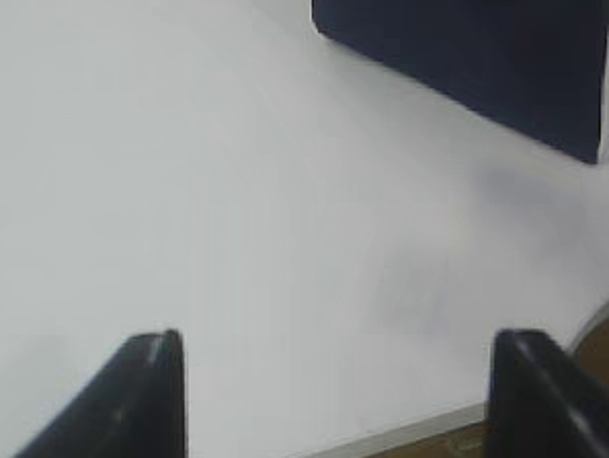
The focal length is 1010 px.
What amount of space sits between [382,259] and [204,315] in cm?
7.0

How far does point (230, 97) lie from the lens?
0.432 m

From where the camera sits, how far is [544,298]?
37.4 centimetres

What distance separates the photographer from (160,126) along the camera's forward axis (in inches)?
16.77

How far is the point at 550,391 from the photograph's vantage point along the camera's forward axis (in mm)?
100

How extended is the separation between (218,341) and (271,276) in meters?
0.032

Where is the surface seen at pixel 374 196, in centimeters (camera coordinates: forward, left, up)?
(40.2, -2.8, 1.3)

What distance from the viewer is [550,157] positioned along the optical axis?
1.336 feet

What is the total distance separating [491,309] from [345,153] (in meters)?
0.089

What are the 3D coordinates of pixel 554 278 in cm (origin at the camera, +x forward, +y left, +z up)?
(37.8, -9.3, -1.8)

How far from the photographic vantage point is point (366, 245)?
0.390 meters

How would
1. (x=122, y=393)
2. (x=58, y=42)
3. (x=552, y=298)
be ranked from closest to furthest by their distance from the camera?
1. (x=122, y=393)
2. (x=552, y=298)
3. (x=58, y=42)

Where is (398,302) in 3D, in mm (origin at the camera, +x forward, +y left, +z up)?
(376, -35, -27)

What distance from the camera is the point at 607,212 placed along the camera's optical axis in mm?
393

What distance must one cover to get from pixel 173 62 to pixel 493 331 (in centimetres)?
18.5

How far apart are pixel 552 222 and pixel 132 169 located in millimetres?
170

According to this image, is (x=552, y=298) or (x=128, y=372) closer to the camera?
(x=128, y=372)

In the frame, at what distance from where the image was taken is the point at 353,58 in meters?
0.441

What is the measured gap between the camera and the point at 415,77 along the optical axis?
16.77 inches

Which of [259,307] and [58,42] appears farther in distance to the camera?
[58,42]

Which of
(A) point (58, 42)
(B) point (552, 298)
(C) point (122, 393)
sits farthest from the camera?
(A) point (58, 42)

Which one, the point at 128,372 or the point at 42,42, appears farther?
the point at 42,42
